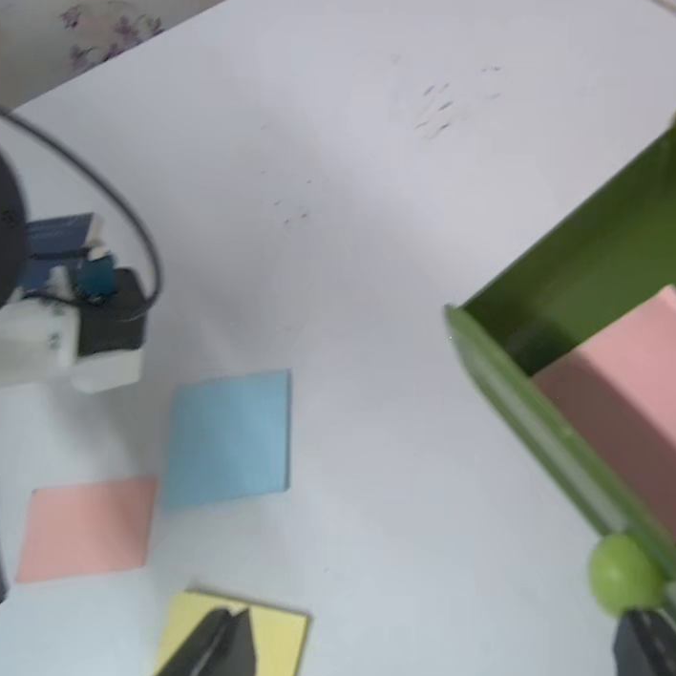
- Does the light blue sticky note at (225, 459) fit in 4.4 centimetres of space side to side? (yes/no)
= no
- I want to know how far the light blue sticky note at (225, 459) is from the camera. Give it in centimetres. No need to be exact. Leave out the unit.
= 41
